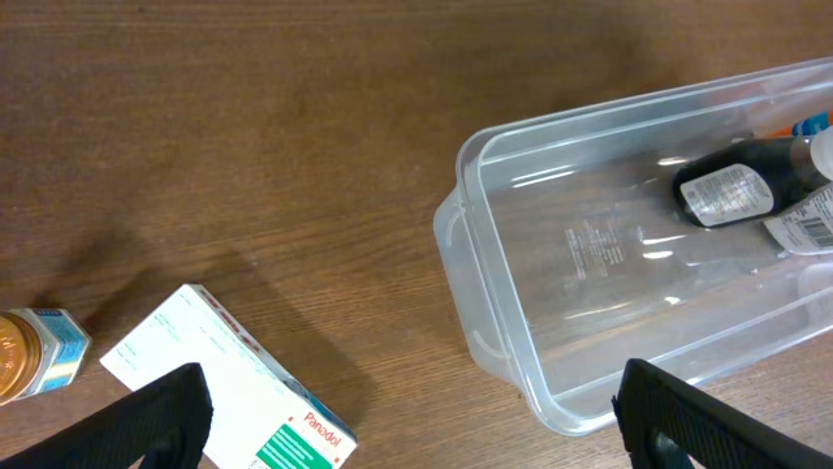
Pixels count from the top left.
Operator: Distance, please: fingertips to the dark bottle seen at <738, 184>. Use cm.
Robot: about 26.6 cm
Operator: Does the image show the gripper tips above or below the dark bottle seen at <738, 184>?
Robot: below
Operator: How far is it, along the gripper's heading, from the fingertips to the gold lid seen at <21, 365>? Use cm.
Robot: about 6.0 cm
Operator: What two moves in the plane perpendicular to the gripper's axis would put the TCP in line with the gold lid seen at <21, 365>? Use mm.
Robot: left 163 mm and down 52 mm
